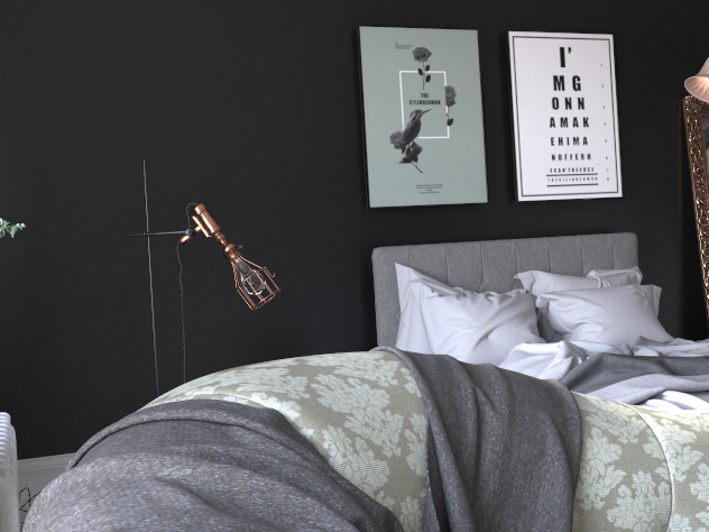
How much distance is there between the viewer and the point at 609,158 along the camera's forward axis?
628 centimetres

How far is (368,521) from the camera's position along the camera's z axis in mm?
1140

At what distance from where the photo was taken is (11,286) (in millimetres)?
5205

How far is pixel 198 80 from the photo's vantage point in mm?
5502

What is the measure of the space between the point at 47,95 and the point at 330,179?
5.15ft

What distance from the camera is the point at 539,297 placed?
5618mm

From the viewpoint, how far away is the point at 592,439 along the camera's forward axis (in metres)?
1.68

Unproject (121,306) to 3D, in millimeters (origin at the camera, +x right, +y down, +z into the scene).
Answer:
(-1225, 215, 5374)

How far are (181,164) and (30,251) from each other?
0.89 metres

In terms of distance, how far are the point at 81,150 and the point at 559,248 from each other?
282 centimetres

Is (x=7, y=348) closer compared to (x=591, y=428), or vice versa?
(x=591, y=428)

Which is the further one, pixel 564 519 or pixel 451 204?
pixel 451 204

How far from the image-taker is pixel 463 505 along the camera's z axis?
139 centimetres

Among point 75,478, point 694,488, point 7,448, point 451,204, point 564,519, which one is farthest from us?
point 451,204

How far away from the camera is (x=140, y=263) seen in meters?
5.41

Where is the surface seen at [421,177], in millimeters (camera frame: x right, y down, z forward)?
(396, -522, 5866)

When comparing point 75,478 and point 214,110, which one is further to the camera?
point 214,110

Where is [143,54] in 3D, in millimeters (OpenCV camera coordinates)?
(-1129, -1135, 5409)

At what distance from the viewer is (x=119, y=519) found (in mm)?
936

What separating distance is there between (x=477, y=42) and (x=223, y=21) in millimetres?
1530

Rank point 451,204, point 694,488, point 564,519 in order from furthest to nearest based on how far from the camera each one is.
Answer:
point 451,204 > point 694,488 > point 564,519

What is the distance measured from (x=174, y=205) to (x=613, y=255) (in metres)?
2.69

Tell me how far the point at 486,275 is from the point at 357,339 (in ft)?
2.79
